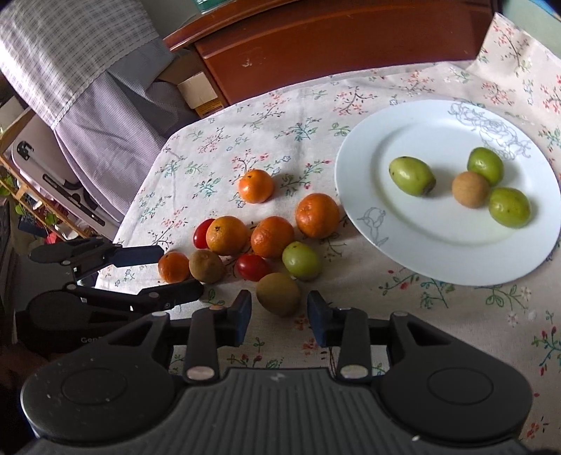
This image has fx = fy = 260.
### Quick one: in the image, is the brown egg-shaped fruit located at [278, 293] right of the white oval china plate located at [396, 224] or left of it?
Left

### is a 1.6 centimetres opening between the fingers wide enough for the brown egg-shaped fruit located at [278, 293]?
No

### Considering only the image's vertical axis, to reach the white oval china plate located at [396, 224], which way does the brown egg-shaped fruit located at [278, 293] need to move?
Up

